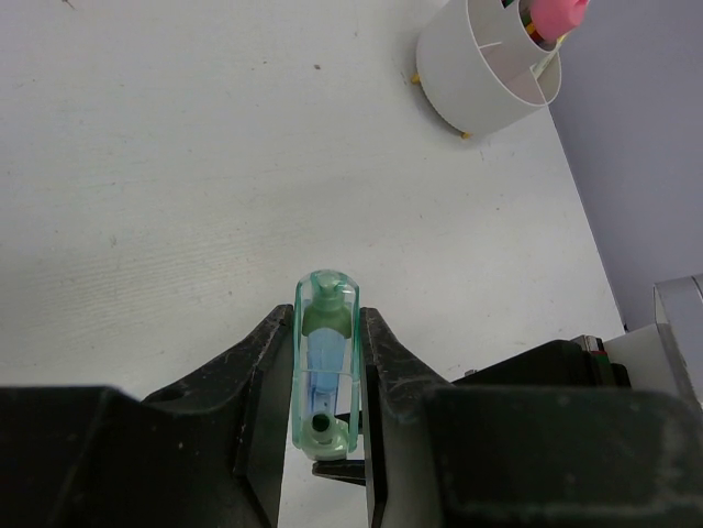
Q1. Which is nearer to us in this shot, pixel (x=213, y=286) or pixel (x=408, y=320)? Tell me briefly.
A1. Should be pixel (x=213, y=286).

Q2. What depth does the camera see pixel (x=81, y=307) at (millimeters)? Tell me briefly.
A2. 280 millimeters from the camera.

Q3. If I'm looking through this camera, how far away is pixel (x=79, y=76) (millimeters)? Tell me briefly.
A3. Somewhere near 305 millimeters.

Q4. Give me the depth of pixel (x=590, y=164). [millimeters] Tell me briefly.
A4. Somewhere near 657 millimeters.

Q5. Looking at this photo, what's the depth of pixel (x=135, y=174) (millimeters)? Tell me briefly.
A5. 312 millimeters.

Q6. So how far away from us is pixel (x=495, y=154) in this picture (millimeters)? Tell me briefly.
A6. That's 542 millimeters.

